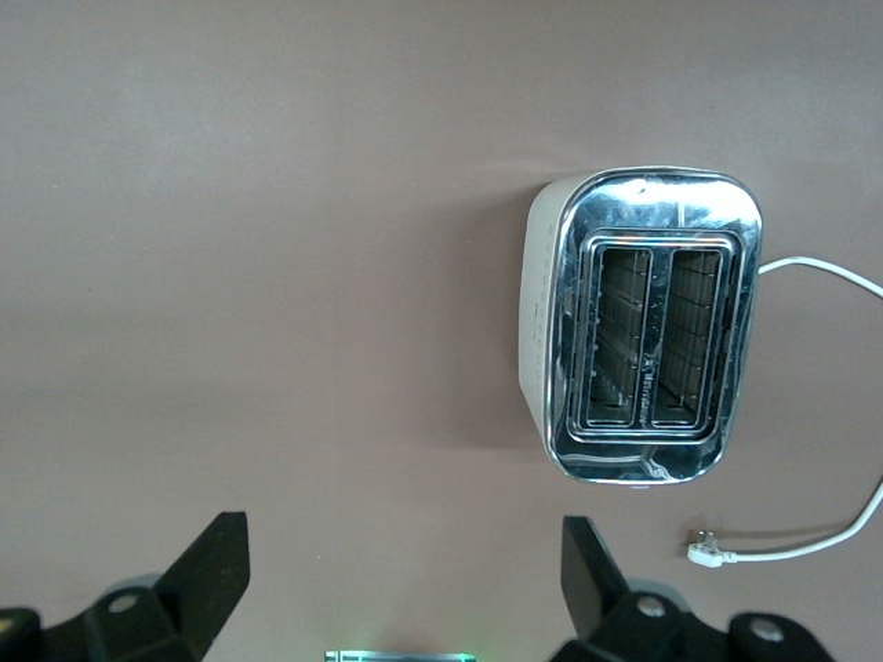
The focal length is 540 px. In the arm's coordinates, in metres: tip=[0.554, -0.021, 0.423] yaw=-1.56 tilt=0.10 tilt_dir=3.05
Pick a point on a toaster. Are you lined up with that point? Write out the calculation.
Toaster: at (642, 324)
Where the gripper would land: (434, 303)
Error right in the image ≈ 0.160 m
Error up in the image ≈ 0.010 m, ignoring height (the point only appears below the landing spot because of the viewpoint)
Image right, in the arm's axes = (cos(yaw), sin(yaw)) = (cos(-1.56), sin(-1.56)) = (0.011, -1.000)
Image up, in the arm's axes = (-sin(yaw), cos(yaw)) = (1.000, 0.011)
Move = error right * image right + error up * image up = 0.160 * (0.011, -1.000) + 0.010 * (1.000, 0.011) = (0.012, -0.160) m
New position = tip + move = (0.554, -0.021) + (0.012, -0.160) = (0.566, -0.181) m
Length of the move = sqrt(0.012^2 + (-0.160)^2) = 0.160 m
Lined up (within 0.02 m)? 0.160 >= 0.02, so no
